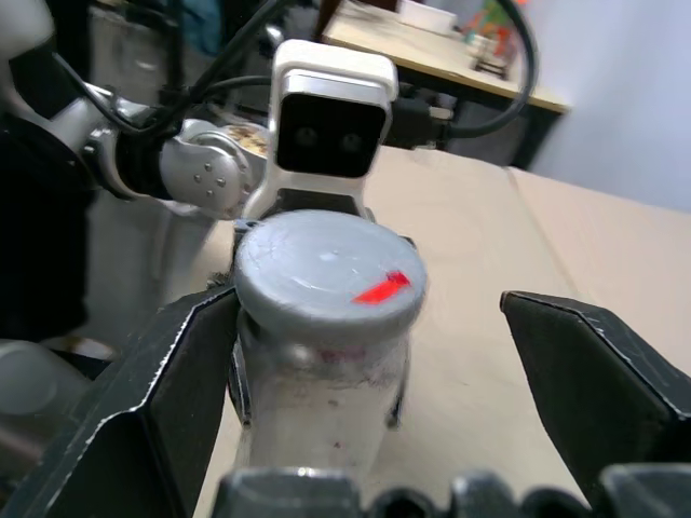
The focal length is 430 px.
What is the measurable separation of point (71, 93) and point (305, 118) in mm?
209

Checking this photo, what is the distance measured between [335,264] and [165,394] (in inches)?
1.80

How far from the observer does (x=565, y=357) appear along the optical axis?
0.261 ft

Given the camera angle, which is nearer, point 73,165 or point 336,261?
point 336,261

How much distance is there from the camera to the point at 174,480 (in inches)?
2.46

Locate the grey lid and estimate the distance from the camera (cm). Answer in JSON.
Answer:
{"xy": [327, 280], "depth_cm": 9.0}

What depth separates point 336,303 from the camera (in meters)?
0.085

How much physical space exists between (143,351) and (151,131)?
0.802 ft

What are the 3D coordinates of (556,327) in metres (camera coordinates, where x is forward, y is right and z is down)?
(0.082, 0.042, 0.013)

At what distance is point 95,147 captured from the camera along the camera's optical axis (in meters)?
0.285

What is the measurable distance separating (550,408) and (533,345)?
1.3cm

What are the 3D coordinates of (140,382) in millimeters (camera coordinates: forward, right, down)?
(60, -28, 17)

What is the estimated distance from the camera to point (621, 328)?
0.072 m

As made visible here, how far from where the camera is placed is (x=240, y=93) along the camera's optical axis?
0.256m

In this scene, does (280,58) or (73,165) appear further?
(73,165)

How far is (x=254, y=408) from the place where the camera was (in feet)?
0.333

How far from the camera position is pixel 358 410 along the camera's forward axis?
0.094 metres

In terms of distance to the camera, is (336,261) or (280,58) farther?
(280,58)
